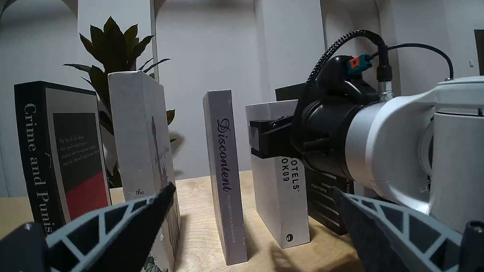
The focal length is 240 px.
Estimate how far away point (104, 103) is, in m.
1.279
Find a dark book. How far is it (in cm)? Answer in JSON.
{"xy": [60, 143], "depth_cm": 27.3}
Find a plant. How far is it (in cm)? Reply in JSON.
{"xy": [114, 48], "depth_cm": 119.1}
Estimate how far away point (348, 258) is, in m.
0.306
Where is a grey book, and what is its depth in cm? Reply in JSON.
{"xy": [216, 102], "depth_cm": 29.7}
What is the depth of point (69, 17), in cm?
149.9
